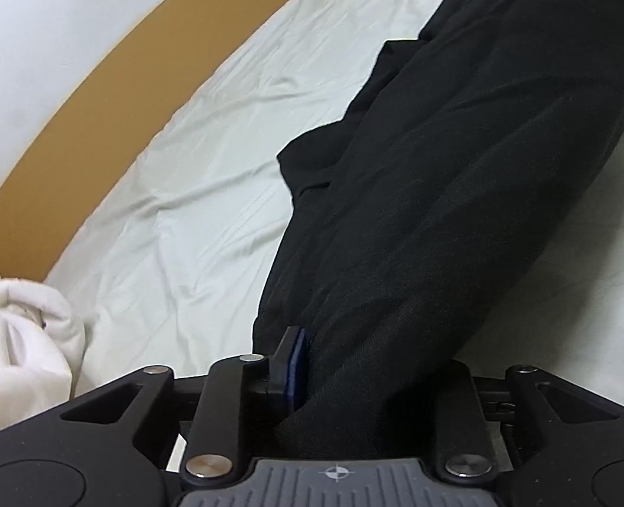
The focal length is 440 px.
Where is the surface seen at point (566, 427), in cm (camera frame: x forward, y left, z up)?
(6.5, -4.4, -3.2)

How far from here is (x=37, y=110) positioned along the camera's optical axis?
79.6cm

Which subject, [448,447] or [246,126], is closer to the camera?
[448,447]

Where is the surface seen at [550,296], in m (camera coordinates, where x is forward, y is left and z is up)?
(0.177, -0.105, -0.020)

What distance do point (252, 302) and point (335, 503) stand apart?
0.277 meters

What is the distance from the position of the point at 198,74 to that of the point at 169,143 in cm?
23.0

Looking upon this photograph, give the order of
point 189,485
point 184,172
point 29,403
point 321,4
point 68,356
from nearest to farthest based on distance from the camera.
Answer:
point 189,485
point 29,403
point 68,356
point 184,172
point 321,4

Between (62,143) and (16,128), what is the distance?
0.121 meters

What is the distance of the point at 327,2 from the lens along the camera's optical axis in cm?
75.3

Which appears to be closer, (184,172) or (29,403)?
(29,403)

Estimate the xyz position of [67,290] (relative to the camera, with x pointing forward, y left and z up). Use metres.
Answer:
(0.728, 0.452, -0.074)

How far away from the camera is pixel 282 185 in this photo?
1.342 feet

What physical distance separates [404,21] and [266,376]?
50.6cm

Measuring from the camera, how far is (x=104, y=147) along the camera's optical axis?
883 mm

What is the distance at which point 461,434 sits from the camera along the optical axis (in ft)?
0.229

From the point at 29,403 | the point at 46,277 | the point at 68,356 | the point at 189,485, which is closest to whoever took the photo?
the point at 189,485

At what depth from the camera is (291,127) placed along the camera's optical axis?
19.09 inches

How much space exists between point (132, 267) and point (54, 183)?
0.481 meters

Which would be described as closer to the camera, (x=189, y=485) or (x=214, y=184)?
(x=189, y=485)

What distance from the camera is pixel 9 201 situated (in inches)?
31.89

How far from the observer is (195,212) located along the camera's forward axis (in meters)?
0.514

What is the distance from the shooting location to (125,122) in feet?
2.913

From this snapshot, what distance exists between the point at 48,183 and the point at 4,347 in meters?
0.608
